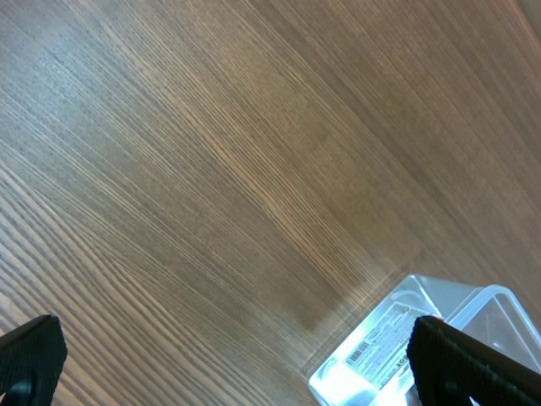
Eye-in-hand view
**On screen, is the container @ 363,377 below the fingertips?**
yes

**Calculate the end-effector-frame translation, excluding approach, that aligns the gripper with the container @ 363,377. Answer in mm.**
right: 104, down: 190

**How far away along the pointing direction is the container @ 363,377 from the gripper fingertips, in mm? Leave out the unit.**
138

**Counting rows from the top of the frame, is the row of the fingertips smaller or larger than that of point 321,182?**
larger

